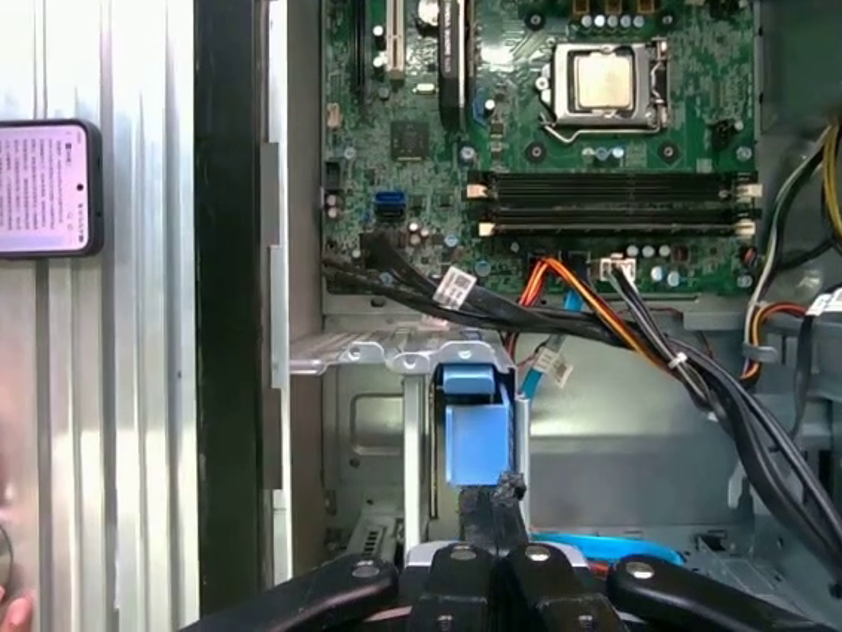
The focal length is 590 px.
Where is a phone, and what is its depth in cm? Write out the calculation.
Pixel: (30, 189)
Edges: (40, 121), (40, 258)
Apparent span = 258 − 121 = 137 px
Real span ≈ 7.9 cm
Distance = focal length × real span / apparent span = 590 × 7.9 / 137 = 34.0 cm
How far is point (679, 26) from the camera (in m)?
0.33
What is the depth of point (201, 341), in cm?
17.6
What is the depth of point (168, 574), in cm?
35.2
